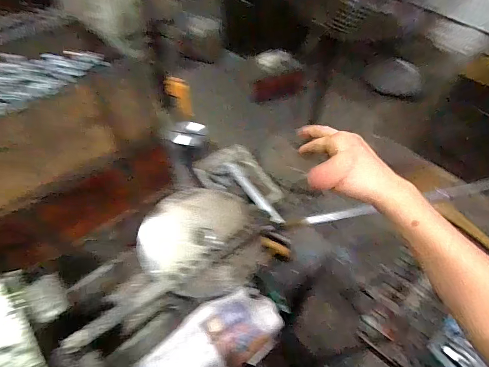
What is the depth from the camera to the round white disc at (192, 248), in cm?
51.5
